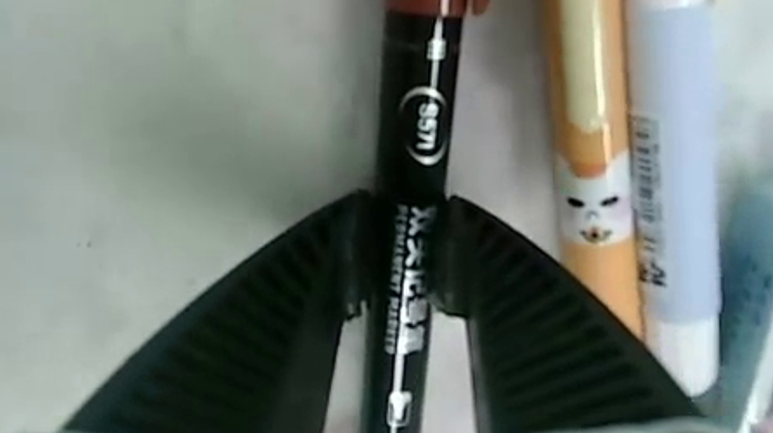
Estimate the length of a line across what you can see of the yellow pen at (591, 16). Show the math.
True size ≈ 1.1 cm
Edges: (542, 20), (622, 15)
Size in the image = sqrt((622 - 542)^2 + (20 - 15)^2) = 80 px
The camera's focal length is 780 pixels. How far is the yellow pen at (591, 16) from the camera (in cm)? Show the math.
Depth = focal length * true size / size in the image = 780 * 1.1 / 80 = 10.7 cm
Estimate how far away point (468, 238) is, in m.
0.111
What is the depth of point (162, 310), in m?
0.121
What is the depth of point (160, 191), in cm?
11.7
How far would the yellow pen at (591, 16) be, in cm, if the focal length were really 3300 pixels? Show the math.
Depth = focal length * true size / size in the image = 3300 * 1.1 / 80 = 45.4 cm
